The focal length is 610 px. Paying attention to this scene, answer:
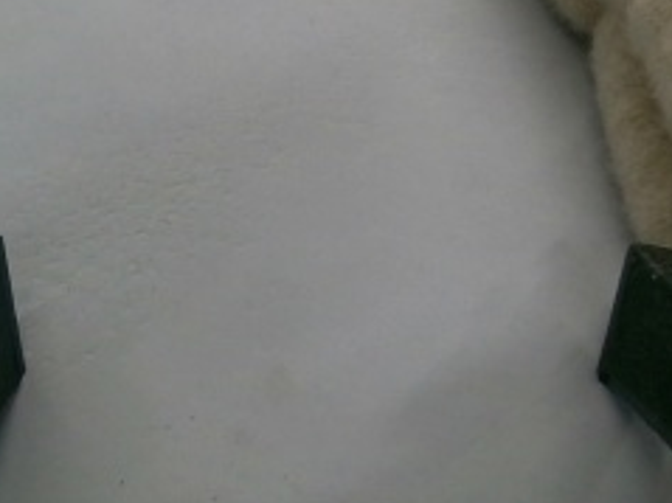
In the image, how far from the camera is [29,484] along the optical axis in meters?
0.08

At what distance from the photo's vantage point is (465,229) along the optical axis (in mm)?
112

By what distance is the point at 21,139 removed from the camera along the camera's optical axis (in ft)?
0.36

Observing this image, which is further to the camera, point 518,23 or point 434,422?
point 518,23

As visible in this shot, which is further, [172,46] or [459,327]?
[172,46]

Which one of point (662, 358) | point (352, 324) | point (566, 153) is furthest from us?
point (566, 153)

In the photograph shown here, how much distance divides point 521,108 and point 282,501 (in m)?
0.09

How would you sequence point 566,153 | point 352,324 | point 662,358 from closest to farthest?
point 662,358
point 352,324
point 566,153

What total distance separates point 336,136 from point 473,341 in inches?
1.82

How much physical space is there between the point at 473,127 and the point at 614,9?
3.2 centimetres

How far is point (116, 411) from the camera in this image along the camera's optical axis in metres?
0.09

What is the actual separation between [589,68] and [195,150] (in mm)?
84

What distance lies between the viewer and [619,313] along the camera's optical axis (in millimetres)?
87

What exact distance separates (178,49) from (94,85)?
1.9cm

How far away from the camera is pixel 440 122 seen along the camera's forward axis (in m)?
0.12

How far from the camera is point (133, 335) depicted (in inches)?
3.69

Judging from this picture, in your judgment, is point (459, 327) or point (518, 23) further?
point (518, 23)

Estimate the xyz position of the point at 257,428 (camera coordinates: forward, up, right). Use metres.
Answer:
(0.089, -0.027, -0.012)

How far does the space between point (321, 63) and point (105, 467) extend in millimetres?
88

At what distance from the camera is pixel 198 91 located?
0.12 m

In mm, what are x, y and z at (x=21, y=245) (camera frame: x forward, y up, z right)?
(99, 1, -54)

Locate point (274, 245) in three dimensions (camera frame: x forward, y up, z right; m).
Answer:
(0.105, 0.001, -0.011)

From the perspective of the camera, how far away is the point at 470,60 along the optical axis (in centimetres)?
13.2
